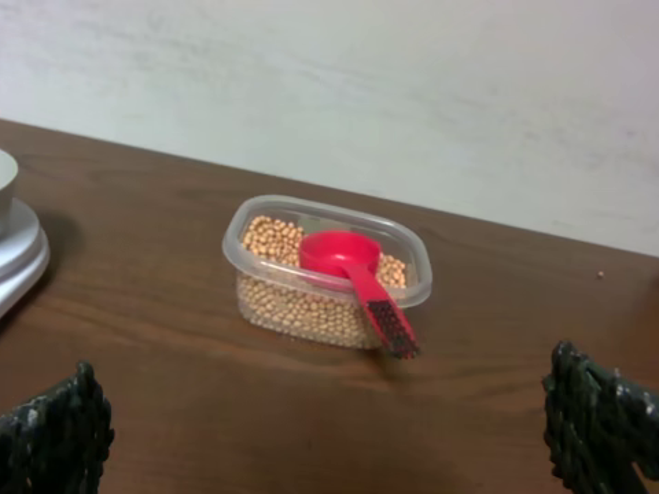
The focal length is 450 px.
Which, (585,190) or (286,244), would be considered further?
(585,190)

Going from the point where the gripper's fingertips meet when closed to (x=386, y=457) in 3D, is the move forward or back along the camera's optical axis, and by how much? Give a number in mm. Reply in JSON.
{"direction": "forward", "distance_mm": 183}

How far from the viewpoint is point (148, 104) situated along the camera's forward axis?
569 mm

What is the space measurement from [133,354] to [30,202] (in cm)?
23.6

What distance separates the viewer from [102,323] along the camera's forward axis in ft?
1.045

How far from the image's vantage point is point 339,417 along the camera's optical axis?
0.972 feet

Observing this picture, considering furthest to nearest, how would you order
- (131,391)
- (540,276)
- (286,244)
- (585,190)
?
(585,190), (540,276), (286,244), (131,391)

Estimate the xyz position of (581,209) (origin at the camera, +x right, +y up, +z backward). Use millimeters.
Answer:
(363, 55, -650)

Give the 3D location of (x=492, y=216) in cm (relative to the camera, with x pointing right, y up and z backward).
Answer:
(23.6, 4.5, -65.4)

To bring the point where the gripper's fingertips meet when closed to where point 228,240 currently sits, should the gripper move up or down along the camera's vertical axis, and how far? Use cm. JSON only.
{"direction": "up", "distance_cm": 3.9}

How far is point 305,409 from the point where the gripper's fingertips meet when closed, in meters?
0.214

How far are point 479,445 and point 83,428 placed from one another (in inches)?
11.05

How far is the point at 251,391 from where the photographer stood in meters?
0.297

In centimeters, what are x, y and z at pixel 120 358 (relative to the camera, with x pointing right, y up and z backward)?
(-14.1, -7.5, -29.5)

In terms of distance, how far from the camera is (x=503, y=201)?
2.106ft

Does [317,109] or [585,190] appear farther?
[585,190]

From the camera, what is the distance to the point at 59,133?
1.906 feet

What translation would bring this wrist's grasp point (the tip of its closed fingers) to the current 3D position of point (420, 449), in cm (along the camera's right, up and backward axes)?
(6.2, -9.6, -19.4)

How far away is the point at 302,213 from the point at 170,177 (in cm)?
23.4

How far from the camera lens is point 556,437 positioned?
3.28 inches

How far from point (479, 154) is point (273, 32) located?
311 mm

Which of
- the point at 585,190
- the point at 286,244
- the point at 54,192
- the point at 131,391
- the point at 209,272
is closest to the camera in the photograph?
the point at 131,391

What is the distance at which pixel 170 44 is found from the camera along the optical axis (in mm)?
533

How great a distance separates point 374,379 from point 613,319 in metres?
0.315

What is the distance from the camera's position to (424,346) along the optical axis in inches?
14.81

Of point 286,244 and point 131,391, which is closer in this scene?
point 131,391

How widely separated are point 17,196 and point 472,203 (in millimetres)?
559
